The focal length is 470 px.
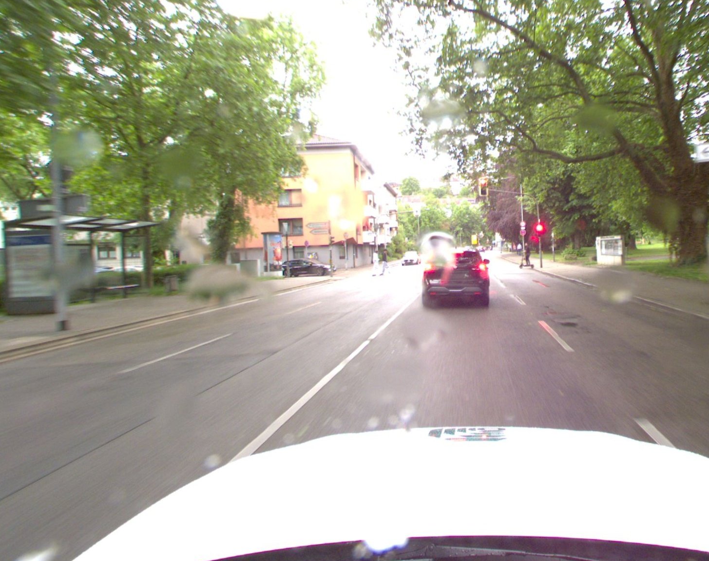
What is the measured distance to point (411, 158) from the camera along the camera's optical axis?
21008mm

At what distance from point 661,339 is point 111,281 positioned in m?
21.5

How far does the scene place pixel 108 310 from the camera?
1593 centimetres

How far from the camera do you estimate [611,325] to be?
8499 millimetres

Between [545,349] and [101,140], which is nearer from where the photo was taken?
[545,349]

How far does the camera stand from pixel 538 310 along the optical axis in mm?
10939

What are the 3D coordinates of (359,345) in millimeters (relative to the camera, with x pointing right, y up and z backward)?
(155, -1015, -7810)

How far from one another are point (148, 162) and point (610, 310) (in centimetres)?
1550

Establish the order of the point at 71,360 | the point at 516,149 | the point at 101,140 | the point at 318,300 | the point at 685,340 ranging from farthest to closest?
the point at 516,149 > the point at 101,140 > the point at 318,300 > the point at 71,360 > the point at 685,340

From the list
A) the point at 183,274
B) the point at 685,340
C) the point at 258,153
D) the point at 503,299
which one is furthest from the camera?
the point at 183,274

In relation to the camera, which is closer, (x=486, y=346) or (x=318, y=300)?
(x=486, y=346)

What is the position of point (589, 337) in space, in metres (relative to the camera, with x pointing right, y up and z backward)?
(3.95, -0.98, -7.37)

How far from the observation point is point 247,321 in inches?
496

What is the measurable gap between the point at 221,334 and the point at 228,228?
2064 centimetres

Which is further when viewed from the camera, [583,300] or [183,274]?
[183,274]

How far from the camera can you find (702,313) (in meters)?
8.75

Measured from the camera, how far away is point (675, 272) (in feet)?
53.0

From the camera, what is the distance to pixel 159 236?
32.3m

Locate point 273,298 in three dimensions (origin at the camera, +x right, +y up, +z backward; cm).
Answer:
(-285, -65, -1927)

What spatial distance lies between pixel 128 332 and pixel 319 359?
23.3 ft

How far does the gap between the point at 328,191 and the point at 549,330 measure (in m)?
40.0

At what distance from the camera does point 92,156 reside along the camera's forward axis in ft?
72.1

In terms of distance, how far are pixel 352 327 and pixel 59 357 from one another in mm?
4964
